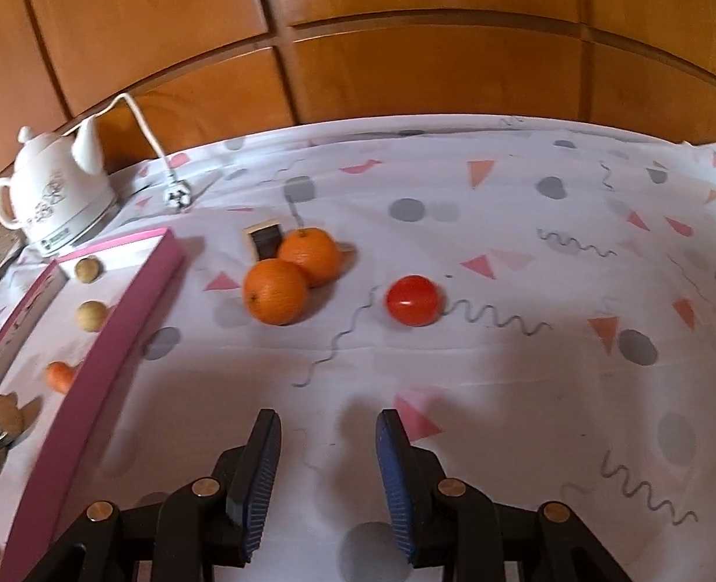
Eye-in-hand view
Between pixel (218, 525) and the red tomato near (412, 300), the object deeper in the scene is the red tomato near (412, 300).
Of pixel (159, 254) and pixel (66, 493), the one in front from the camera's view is pixel (66, 493).
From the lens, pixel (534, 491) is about twelve centimetres away.
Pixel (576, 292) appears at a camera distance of twenty-one centimetres.
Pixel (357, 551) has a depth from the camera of eleven centimetres.
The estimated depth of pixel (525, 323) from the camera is nineteen centimetres.
